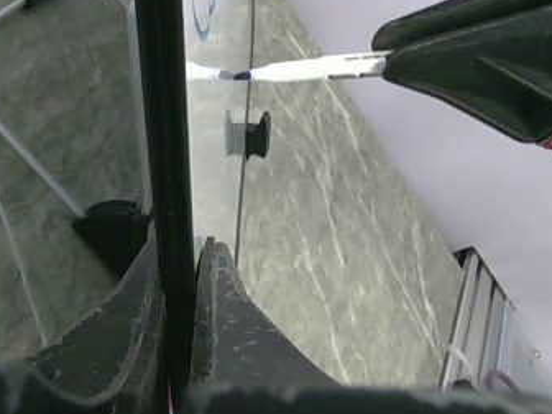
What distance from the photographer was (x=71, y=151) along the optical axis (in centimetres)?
33.6

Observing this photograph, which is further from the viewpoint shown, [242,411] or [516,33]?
[516,33]

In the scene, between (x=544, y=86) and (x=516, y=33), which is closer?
(x=516, y=33)

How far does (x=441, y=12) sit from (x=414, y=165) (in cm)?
44.9

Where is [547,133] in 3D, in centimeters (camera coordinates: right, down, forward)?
(11.3, -3.1, 27.8)

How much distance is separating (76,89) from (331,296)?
0.774 ft

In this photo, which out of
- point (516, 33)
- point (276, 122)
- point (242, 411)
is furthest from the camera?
point (276, 122)

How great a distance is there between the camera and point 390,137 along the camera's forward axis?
2.234ft

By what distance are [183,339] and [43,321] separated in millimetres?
213

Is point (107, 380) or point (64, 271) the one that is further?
point (64, 271)

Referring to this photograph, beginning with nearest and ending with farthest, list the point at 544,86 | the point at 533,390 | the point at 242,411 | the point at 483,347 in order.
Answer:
the point at 242,411 → the point at 544,86 → the point at 483,347 → the point at 533,390

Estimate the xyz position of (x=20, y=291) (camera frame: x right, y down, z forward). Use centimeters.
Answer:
(-11.5, 3.8, 28.2)

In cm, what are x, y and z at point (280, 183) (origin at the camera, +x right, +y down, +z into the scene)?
(0.2, -1.8, 48.2)

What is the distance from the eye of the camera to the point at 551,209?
67.3cm

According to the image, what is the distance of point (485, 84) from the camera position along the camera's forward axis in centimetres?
26.3

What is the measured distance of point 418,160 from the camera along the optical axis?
0.690 metres

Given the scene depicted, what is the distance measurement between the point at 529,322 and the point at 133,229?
0.571 meters

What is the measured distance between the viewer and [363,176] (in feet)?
1.952

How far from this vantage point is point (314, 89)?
0.587m

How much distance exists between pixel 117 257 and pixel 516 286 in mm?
538

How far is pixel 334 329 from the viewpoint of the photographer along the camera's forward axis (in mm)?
465

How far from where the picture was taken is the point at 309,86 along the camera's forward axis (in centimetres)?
58.4
